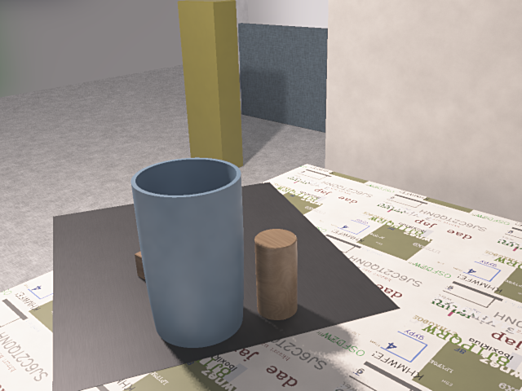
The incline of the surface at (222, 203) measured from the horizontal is 90 deg.
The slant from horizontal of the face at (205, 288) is 88 deg.
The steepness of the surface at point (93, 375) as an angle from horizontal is 0 deg.
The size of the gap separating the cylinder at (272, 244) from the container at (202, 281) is 1.2cm.
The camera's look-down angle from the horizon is 23 deg.
